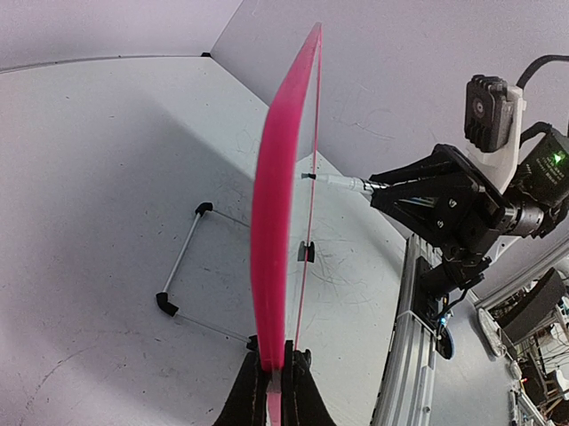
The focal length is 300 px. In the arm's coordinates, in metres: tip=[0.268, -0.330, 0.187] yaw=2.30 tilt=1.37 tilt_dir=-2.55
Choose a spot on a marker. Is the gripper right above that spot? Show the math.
Marker: pixel (352, 184)
Where the gripper would land: (151, 417)
Error right in the picture ≈ 0.058 m
Error up in the picture ≈ 0.136 m
Picture right, in the arm's axes = (cos(yaw), sin(yaw)) = (cos(2.30), sin(2.30)) = (-0.666, 0.746)
Picture up, in the arm's axes = (-sin(yaw), cos(yaw)) = (-0.746, -0.666)
Move = error right × picture right + error up × picture up = 0.058 × (-0.666, 0.746) + 0.136 × (-0.746, -0.666) = (-0.140, -0.047) m
Target = tip + move = (0.268, -0.330) + (-0.140, -0.047) = (0.128, -0.377) m
Length of the move = √((-0.140)² + (-0.047)²) = 0.148 m
Lined up (within 0.02 m)? 0.148 ≥ 0.02, so no
